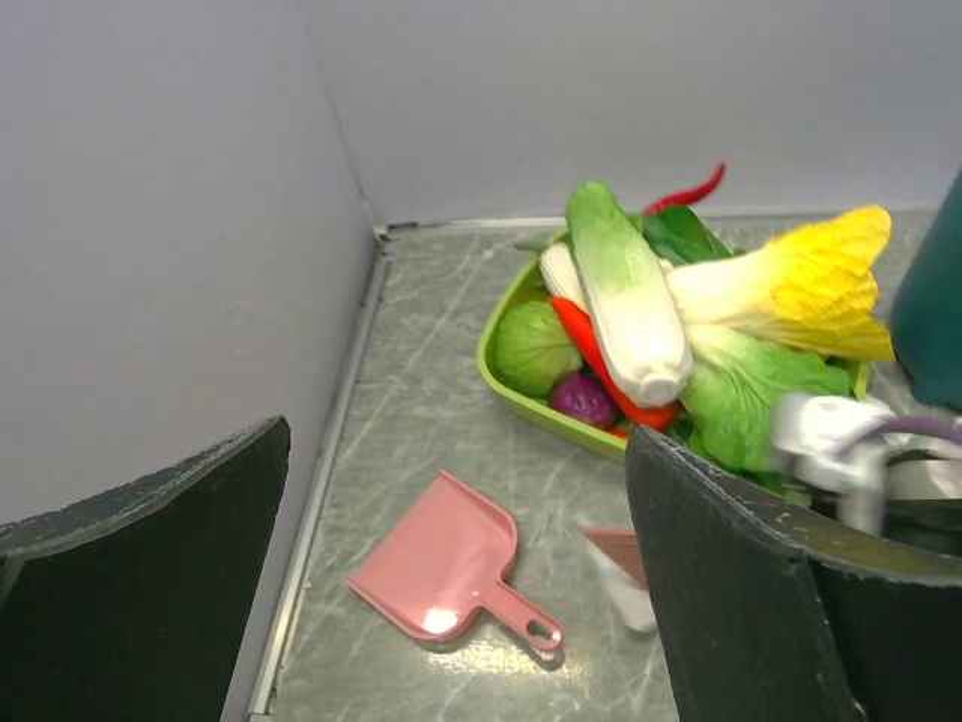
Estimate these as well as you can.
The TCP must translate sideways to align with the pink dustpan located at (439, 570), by 33 mm left.
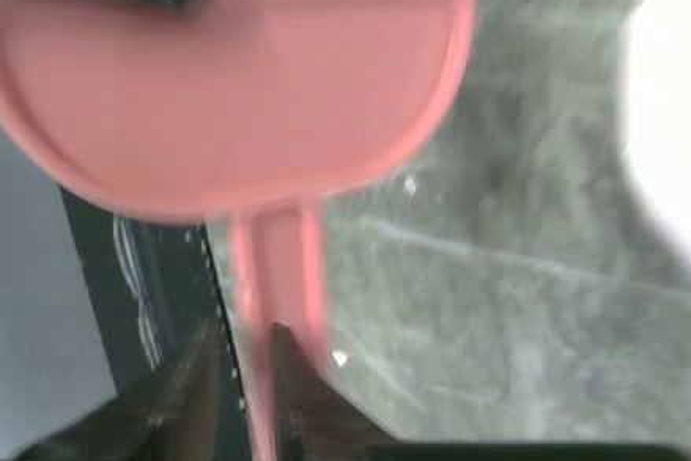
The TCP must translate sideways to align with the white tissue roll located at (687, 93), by 107 mm right.
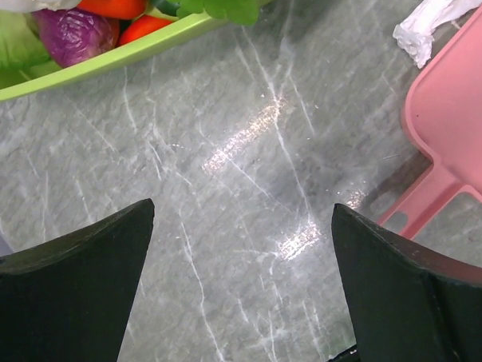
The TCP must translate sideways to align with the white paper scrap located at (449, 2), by 159 mm right.
